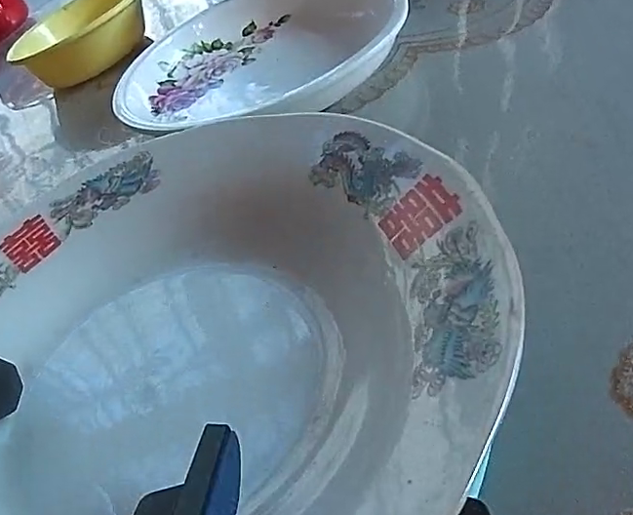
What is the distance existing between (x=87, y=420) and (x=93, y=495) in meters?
0.025

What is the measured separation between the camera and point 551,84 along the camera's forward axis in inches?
9.12

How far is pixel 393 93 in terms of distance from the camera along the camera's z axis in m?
0.258

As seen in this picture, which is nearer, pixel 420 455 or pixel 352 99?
pixel 420 455

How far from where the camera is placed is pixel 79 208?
20.4cm

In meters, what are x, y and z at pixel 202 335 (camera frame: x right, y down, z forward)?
(-0.034, 0.023, 0.176)

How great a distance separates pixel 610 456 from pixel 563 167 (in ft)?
0.351

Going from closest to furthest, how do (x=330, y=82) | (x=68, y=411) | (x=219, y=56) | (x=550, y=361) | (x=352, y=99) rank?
(x=550, y=361) → (x=68, y=411) → (x=330, y=82) → (x=352, y=99) → (x=219, y=56)

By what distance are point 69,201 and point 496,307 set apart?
158mm

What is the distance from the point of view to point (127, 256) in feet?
0.654

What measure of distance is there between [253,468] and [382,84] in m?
0.186

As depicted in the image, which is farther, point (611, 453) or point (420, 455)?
point (611, 453)

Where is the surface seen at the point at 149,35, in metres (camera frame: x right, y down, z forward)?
(-0.121, -0.163, 0.407)

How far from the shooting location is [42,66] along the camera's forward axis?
14.18 inches

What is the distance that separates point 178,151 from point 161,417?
0.091 metres

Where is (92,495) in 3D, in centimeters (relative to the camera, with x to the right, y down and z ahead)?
(-6.3, 6.6, 15.0)

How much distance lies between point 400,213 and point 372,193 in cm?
1.3

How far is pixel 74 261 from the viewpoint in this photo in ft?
0.653

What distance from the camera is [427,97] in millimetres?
249

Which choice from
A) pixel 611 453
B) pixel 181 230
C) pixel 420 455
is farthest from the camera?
pixel 181 230

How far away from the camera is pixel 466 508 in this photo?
0.087 m

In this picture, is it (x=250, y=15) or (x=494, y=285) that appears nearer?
(x=494, y=285)

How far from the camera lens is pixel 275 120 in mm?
189
